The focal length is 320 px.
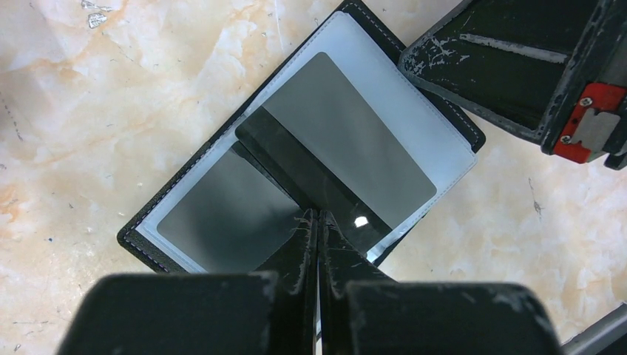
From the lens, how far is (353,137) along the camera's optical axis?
154 millimetres

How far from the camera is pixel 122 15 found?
5.52 inches

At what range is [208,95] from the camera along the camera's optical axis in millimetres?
148

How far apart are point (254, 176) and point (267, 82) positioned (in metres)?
0.04

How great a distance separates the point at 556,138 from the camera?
8.5 centimetres

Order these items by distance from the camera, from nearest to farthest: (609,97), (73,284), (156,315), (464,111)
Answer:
(156,315) → (609,97) → (73,284) → (464,111)

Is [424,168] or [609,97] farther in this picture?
[424,168]

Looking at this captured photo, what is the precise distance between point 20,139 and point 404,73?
0.565 ft

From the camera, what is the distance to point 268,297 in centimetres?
3.2

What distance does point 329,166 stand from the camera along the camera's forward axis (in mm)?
152

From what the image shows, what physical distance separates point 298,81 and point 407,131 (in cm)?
6.0

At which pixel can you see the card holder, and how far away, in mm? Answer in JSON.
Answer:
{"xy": [444, 148], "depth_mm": 167}

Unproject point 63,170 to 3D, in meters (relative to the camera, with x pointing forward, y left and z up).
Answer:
(0.138, 0.112, 0.003)

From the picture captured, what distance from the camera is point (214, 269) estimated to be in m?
0.14

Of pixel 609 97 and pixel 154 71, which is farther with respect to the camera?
pixel 154 71

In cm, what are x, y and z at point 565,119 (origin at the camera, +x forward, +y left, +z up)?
(8.2, -6.4, 1.5)

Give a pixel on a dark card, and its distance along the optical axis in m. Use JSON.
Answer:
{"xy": [347, 140], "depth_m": 0.154}

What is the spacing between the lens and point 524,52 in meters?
0.10

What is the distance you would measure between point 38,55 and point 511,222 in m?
0.25
